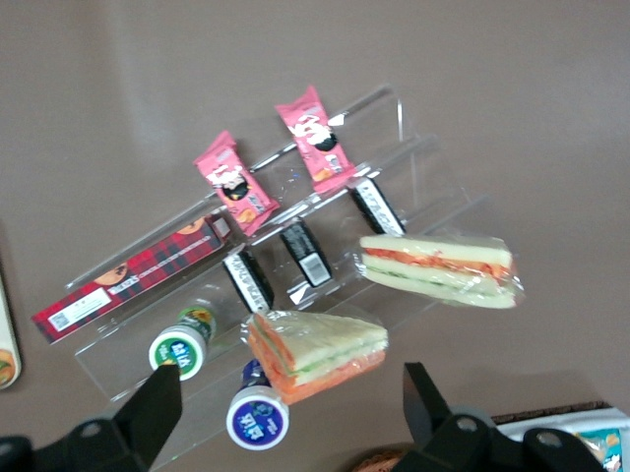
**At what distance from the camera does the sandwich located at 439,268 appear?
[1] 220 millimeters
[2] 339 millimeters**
[2]

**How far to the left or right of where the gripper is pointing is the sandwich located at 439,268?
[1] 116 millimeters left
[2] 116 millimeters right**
[2]

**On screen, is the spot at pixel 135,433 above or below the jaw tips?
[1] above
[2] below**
[2]

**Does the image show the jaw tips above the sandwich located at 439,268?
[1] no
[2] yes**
[1]

